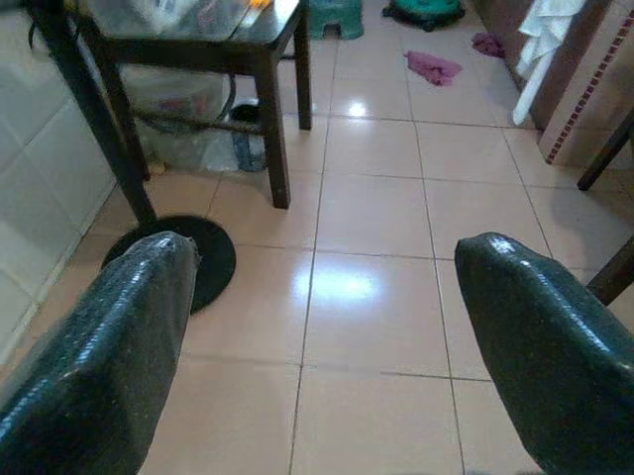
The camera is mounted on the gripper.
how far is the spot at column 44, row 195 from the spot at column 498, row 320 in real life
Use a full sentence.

The spot at column 498, row 320 and the spot at column 44, row 195 sit about 959 millimeters from each other.

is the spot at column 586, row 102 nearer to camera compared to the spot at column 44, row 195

no

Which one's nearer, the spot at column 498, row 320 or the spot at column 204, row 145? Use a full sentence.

Between the spot at column 498, row 320 and the spot at column 204, row 145, the one closer to the camera is the spot at column 498, row 320.

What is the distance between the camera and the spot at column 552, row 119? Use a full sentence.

The spot at column 552, row 119 is at a depth of 1132 millimeters.

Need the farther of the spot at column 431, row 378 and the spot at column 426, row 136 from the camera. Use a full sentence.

Between the spot at column 431, row 378 and the spot at column 426, row 136, the greater distance from the camera belongs to the spot at column 426, row 136.

